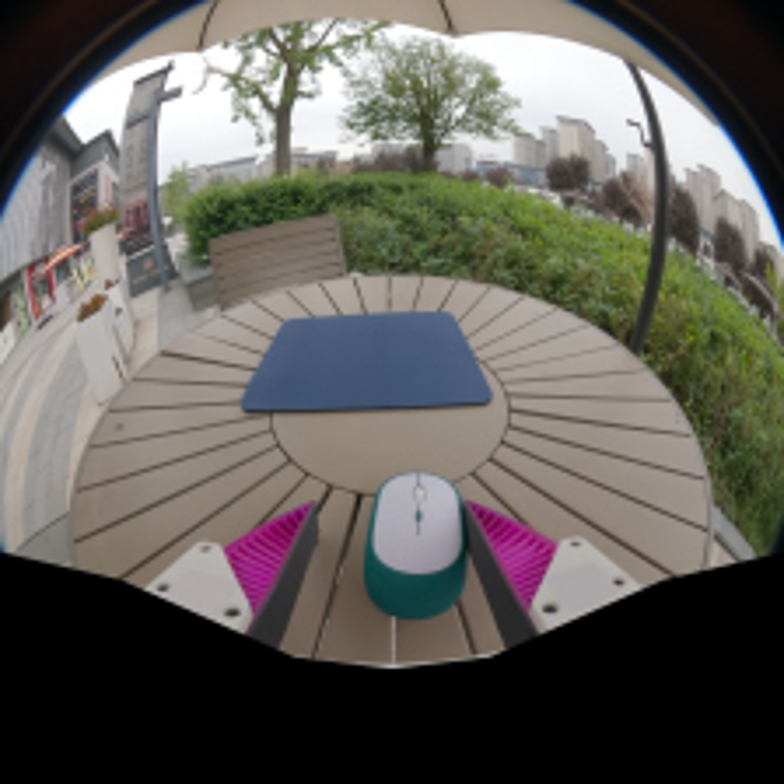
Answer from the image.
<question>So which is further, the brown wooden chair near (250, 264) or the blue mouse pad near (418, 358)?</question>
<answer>the brown wooden chair</answer>
